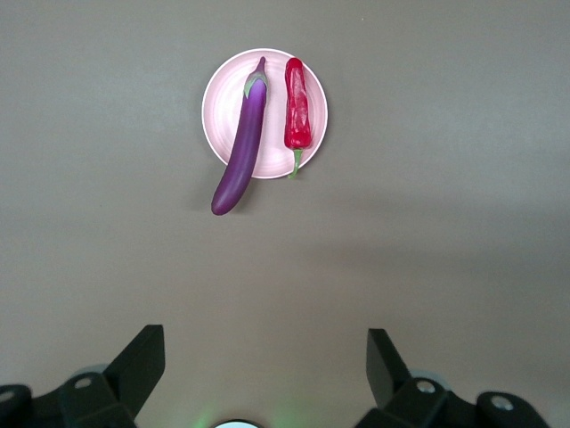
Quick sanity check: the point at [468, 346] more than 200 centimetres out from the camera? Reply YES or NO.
NO
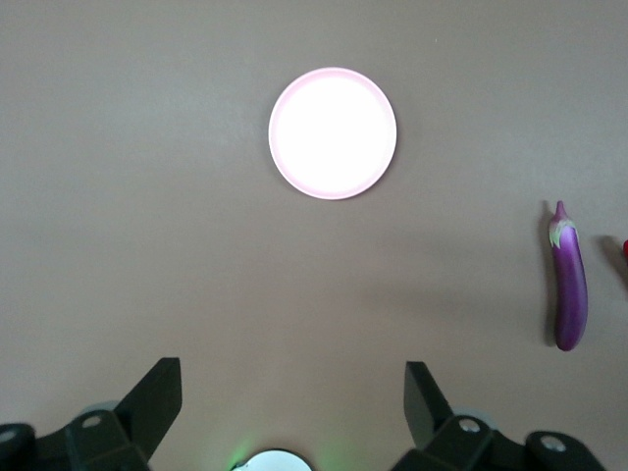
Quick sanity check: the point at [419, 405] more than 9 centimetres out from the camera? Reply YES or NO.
YES
